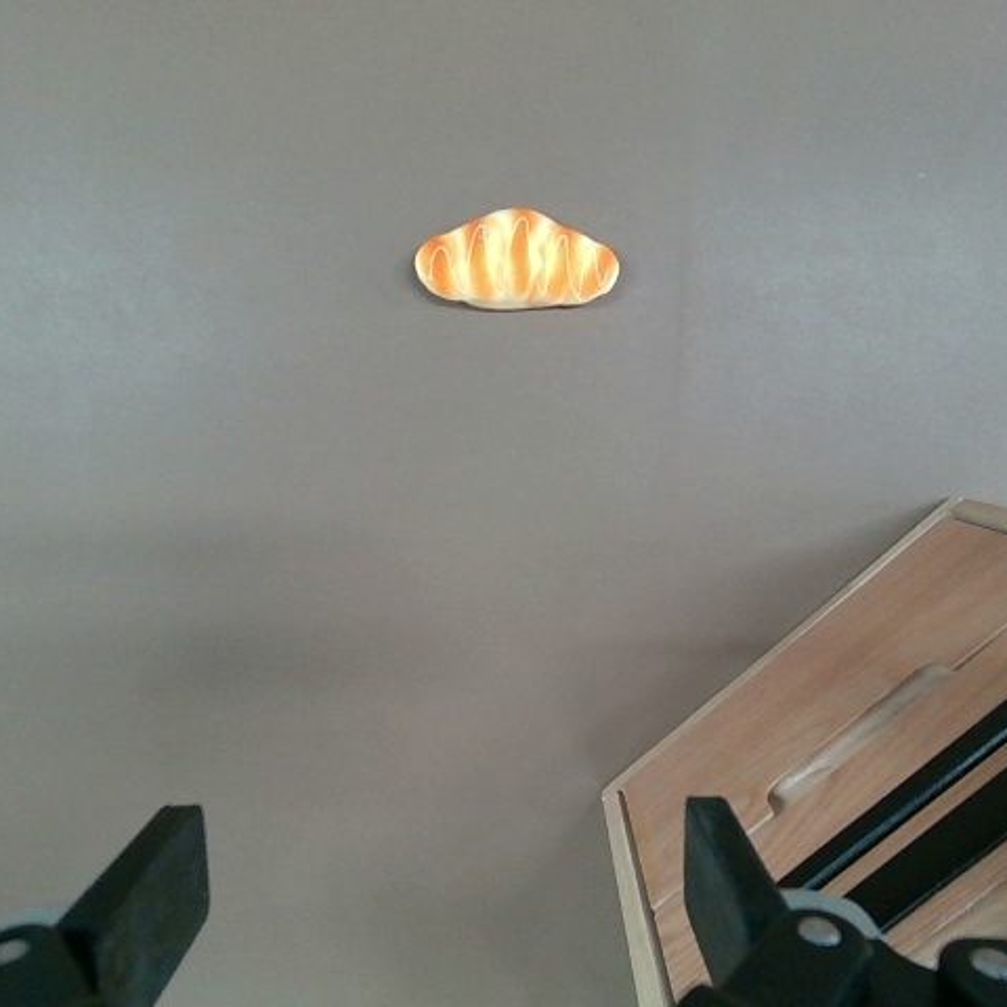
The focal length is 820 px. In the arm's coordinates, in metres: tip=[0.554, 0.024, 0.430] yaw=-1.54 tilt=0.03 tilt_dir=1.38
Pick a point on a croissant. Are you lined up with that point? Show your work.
Croissant: at (517, 265)
Going straight down, the gripper lands at: (497, 498)
Offset right in the image ≈ 0.015 m
Offset up in the image ≈ 0.151 m
Image right, in the arm's axes = (cos(yaw), sin(yaw)) = (cos(-1.54), sin(-1.54)) = (0.031, -1.000)
Image up, in the arm's axes = (-sin(yaw), cos(yaw)) = (1.000, 0.031)
Move = offset right * image right + offset up * image up = 0.015 * (0.031, -1.000) + 0.151 * (1.000, 0.031) = (0.151, -0.010) m
Goal = tip + move = (0.554, 0.024) + (0.151, -0.010) = (0.705, 0.014) m
Length of the move = sqrt(0.151^2 + (-0.010)^2) = 0.151 m
Lined up (within 0.02 m)? 0.151 >= 0.02, so no
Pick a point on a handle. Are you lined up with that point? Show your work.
Handle: at (991, 800)
Going straight down, the gripper lands at: (497, 498)
Offset right in the image ≈ 0.212 m
Offset up in the image ≈ -0.098 m
Image right, in the arm's axes = (cos(yaw), sin(yaw)) = (cos(-1.54), sin(-1.54)) = (0.031, -1.000)
Image up, in the arm's axes = (-sin(yaw), cos(yaw)) = (1.000, 0.031)
Move = offset right * image right + offset up * image up = 0.212 * (0.031, -1.000) + (-0.098) * (1.000, 0.031) = (-0.091, -0.215) m
Goal = tip + move = (0.554, 0.024) + (-0.091, -0.215) = (0.463, -0.191) m
Length of the move = sqrt((-0.091)^2 + (-0.215)^2) = 0.233 m
Lined up (within 0.02 m)? 0.233 >= 0.02, so no
